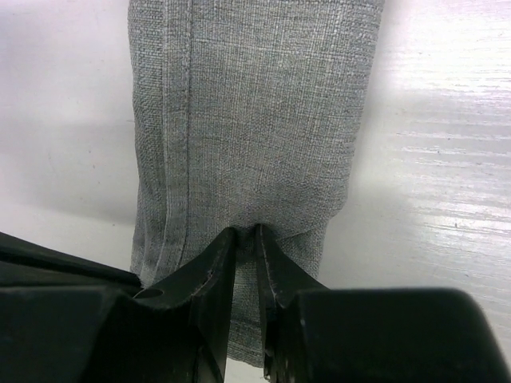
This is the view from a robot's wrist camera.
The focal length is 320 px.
<question>What's the horizontal offset of the case at (255, 112) from the tool tip in this view, in inches?</question>
<answer>0.2 in right</answer>
<question>remaining fingertip advance to the case at (255, 112), in inches?</question>
<answer>1.0 in</answer>
